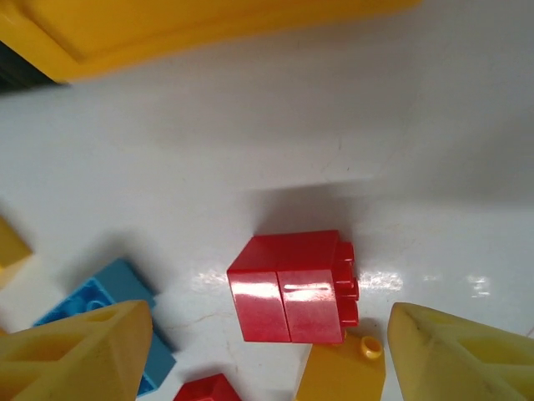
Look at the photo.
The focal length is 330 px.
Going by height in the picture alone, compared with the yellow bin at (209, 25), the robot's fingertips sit lower.
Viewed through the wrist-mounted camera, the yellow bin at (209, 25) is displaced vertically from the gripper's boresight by 3.0 inches up.
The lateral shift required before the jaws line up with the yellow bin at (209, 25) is 0.7 inches left.
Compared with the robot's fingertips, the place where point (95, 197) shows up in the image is higher.
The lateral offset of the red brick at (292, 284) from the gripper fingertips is 0.3 inches right.
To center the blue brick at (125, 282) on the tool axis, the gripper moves 2.8 inches left and 1.5 inches down.
